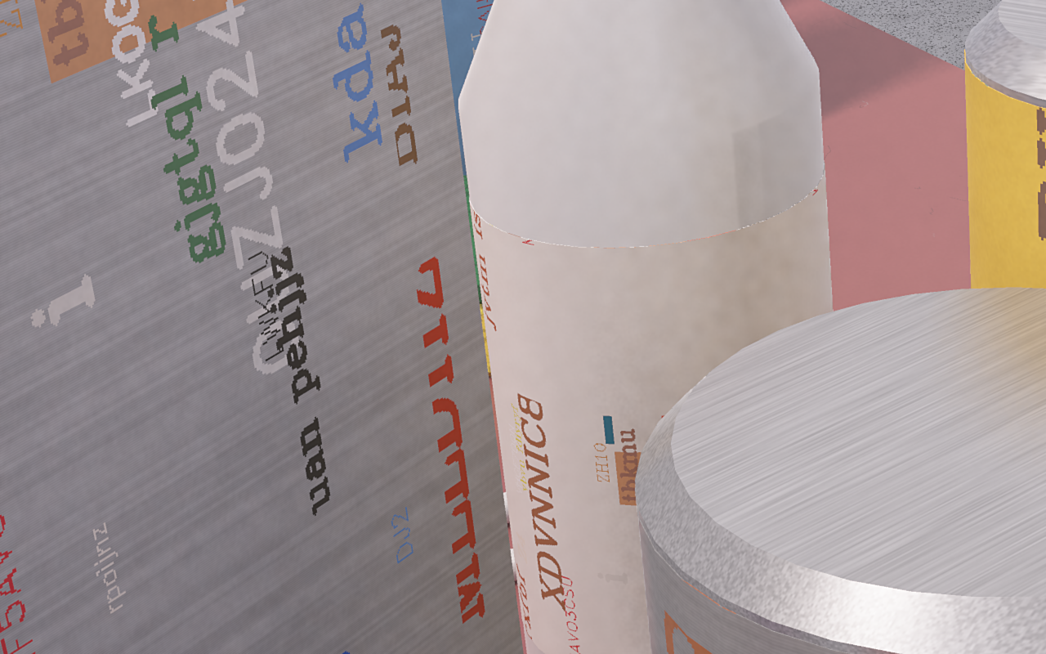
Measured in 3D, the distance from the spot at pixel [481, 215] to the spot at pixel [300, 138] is 10.0 cm.
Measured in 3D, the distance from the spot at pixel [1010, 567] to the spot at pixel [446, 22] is 36.8 cm.
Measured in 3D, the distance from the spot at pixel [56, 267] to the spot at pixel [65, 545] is 2.9 cm.
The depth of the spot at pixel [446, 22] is 55.8 cm.
